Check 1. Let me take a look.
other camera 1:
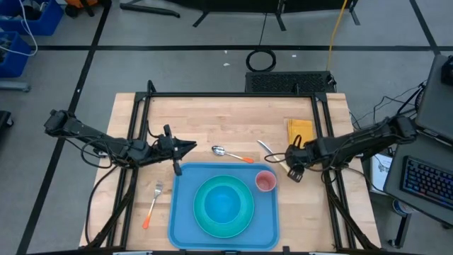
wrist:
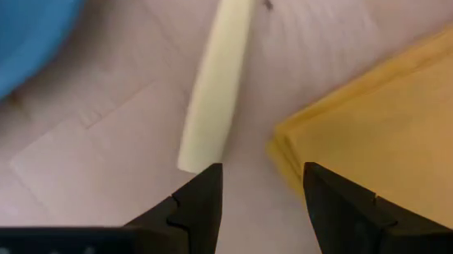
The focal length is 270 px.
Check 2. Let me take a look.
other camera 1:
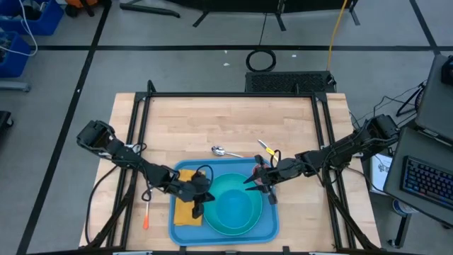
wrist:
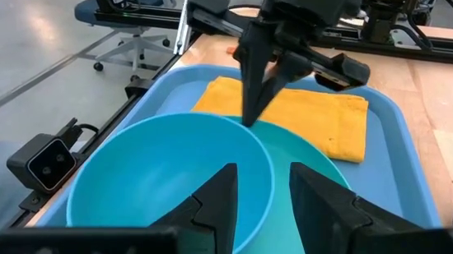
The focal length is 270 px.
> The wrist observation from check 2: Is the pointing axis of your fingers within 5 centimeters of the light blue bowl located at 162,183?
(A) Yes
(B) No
(B)
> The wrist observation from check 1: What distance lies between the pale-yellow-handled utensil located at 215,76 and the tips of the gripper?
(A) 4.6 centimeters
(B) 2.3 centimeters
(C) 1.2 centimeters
(A)
